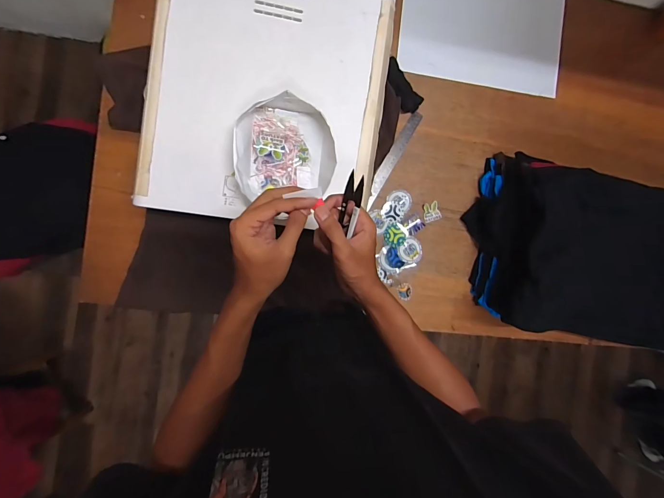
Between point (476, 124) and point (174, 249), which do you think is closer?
point (174, 249)

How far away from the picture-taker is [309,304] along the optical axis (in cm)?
79.8

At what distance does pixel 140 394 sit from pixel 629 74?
2.14 meters

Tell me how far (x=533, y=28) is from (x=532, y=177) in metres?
0.45

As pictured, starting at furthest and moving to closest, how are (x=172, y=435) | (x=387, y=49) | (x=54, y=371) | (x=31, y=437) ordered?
(x=54, y=371)
(x=31, y=437)
(x=387, y=49)
(x=172, y=435)

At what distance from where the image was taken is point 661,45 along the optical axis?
816 millimetres

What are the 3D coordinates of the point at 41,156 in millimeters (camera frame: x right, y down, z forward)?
(-900, -288, 1016)

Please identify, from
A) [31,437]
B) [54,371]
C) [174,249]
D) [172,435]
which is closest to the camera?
[172,435]

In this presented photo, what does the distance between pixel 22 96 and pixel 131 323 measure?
1.10m

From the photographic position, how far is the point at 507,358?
164.9 centimetres

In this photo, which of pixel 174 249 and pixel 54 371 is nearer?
pixel 174 249

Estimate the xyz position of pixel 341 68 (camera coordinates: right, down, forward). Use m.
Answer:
(0.017, -0.321, 0.566)

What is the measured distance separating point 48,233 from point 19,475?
795 mm

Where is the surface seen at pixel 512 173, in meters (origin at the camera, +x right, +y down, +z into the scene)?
(0.399, -0.167, 0.696)

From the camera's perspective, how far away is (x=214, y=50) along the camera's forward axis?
54.9cm

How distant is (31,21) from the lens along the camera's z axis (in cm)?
145.4

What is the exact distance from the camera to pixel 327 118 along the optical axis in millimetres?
572

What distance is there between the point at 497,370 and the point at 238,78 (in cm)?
176.7

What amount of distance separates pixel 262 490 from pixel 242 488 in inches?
0.66

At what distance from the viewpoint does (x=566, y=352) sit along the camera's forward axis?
5.301 ft

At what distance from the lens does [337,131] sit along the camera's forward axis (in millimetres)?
577

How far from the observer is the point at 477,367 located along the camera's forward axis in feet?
5.36

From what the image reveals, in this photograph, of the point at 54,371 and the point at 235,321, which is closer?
the point at 235,321
